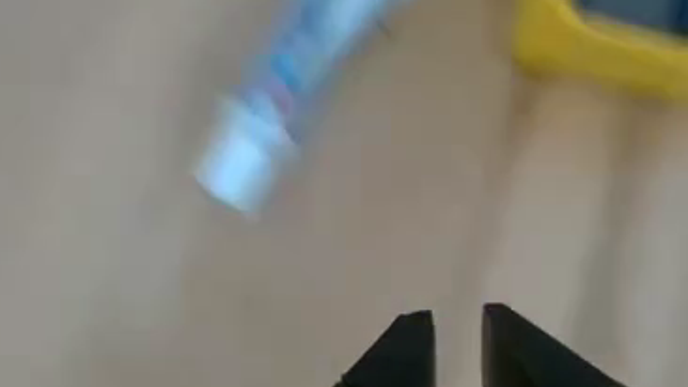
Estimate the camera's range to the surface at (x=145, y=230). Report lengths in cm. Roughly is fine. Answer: 20 cm
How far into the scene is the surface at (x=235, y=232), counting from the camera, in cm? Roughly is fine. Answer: 20 cm
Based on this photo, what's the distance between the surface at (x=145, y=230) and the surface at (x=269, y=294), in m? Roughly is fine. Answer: 0.04 m
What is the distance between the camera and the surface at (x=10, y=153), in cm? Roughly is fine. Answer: 19 cm
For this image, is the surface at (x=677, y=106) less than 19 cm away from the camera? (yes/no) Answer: no
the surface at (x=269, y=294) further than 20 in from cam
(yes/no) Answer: no
